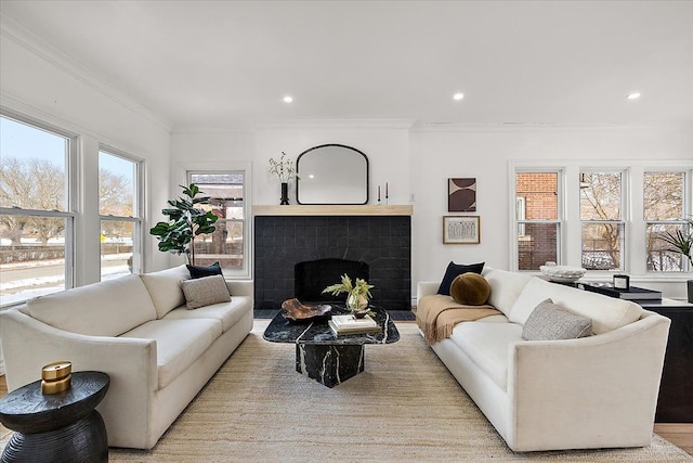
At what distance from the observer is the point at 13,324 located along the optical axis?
1.70 metres

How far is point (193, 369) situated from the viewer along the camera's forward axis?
2.10 meters

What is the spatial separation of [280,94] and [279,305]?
110 inches

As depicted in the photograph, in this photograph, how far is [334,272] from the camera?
4867 millimetres

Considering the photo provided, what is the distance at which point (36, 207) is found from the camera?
2.85m

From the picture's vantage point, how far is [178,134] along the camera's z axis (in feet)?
16.0

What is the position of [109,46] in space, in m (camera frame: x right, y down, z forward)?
(-2.02, -1.58, 2.72)

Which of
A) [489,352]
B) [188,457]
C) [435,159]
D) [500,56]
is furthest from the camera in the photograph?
[435,159]

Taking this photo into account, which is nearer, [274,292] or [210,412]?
[210,412]

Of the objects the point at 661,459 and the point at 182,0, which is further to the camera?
the point at 182,0

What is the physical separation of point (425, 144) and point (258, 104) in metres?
2.48

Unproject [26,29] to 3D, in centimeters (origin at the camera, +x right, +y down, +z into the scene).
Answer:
(-250, -157, 249)

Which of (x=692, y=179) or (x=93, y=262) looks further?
(x=692, y=179)

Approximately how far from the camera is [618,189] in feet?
16.3

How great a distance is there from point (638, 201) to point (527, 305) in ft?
13.2

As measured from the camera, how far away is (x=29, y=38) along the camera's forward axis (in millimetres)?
2562

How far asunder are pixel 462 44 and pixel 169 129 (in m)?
4.21

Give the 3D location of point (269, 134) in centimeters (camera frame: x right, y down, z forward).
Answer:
(-115, -143, 471)

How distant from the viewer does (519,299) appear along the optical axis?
2580 mm

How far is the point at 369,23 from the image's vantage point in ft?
7.88

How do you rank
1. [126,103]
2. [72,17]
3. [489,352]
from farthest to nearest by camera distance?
[126,103]
[72,17]
[489,352]

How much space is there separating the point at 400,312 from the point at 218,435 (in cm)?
302

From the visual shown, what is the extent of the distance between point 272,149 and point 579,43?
12.1ft
